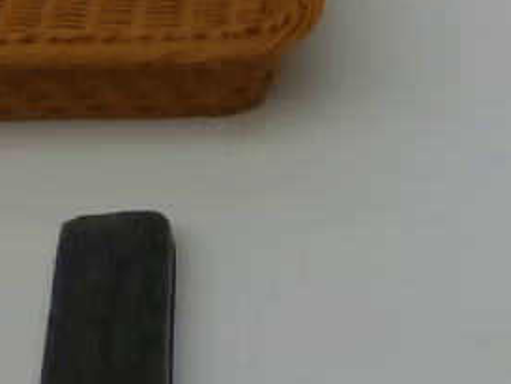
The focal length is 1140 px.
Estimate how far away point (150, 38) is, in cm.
49.5
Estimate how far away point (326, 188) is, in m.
0.522
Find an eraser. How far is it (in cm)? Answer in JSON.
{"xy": [109, 324], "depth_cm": 45.1}
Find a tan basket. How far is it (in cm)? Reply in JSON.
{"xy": [21, 79], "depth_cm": 51.8}
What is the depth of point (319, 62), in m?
0.583
